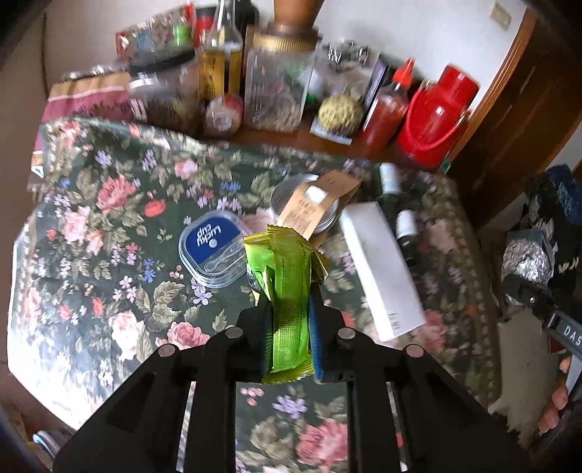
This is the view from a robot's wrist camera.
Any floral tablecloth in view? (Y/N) Y
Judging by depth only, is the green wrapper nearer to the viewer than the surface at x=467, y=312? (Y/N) Y
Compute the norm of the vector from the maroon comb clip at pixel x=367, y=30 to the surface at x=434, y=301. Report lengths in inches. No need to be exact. no maroon comb clip in view
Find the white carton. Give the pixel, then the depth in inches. x=381, y=269, 8in
